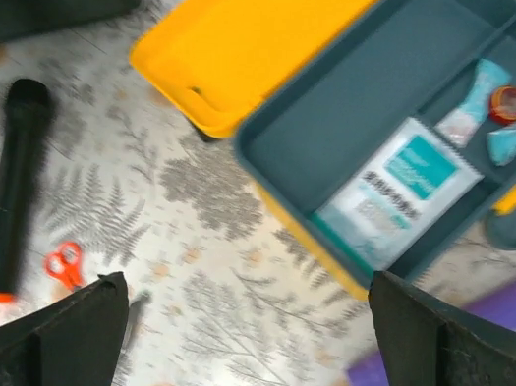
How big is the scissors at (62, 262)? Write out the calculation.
True span ≈ 4.4 cm
Edge pixels: (62, 243), (64, 285)
Span in the image = √((64 − 62)² + (285 − 243)²) = 42 px
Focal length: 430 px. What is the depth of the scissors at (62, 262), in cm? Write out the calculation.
Depth = focal length × true span / span in the image = 430 × 4.4 / 42 = 45.0 cm
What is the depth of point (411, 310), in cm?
11.1
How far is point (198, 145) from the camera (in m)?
0.444
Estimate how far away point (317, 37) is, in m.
0.332
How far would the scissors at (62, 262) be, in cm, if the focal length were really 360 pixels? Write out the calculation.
Depth = focal length × true span / span in the image = 360 × 4.4 / 42 = 37.7 cm
